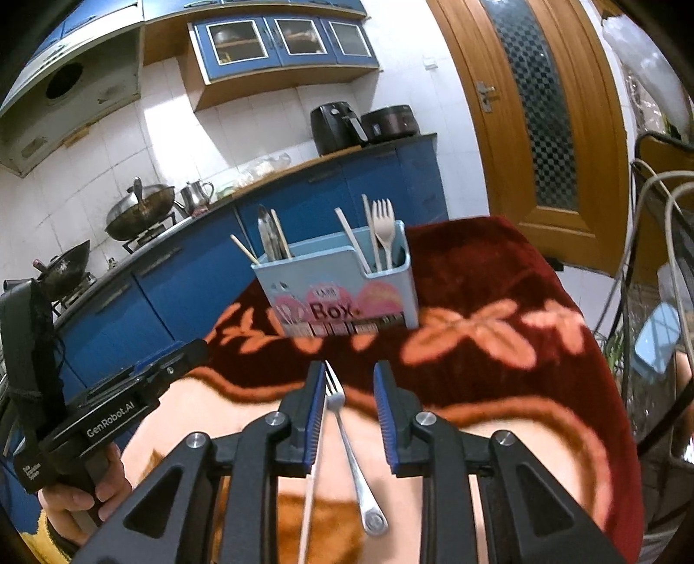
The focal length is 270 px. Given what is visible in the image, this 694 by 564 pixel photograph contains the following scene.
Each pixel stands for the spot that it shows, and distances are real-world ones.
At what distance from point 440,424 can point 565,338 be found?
230 millimetres

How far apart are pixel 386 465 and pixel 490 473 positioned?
13.6 cm

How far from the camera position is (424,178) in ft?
4.413

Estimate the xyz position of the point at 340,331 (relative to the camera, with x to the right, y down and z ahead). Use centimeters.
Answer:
(-1.0, 3.8, 33.1)

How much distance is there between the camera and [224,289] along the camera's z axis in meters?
0.791

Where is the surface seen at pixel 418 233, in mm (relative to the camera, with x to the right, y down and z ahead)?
(145, -139, 524)

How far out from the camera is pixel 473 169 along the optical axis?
1.275 meters

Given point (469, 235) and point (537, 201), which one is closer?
point (469, 235)

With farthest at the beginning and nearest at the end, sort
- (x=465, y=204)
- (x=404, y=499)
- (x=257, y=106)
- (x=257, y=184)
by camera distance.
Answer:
(x=465, y=204) > (x=257, y=106) > (x=257, y=184) > (x=404, y=499)

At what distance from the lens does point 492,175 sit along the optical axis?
120.9cm

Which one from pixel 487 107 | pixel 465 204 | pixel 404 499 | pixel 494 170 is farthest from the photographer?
pixel 465 204

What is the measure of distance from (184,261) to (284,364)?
1.926ft

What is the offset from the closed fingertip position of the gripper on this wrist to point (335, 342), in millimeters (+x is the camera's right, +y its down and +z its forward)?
(-16, 14, 192)

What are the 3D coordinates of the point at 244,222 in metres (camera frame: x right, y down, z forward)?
(-0.333, -0.254, 0.784)

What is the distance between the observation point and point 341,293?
299mm

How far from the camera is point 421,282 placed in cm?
37.3

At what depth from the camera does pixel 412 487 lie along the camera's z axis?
6.04 inches

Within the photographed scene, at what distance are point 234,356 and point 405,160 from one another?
1.261 meters

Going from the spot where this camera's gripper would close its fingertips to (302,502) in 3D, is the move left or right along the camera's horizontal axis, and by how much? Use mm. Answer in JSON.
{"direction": "left", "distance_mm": 37}

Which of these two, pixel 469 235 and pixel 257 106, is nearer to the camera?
pixel 469 235

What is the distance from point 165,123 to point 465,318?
1.431 m

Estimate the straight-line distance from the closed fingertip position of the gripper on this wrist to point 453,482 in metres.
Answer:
0.082

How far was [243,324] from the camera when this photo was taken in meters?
0.452

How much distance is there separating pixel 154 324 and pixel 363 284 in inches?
27.91

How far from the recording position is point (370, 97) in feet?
4.567

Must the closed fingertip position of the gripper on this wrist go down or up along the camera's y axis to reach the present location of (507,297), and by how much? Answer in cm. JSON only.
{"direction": "up", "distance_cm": 4.1}

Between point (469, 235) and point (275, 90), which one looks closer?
point (469, 235)
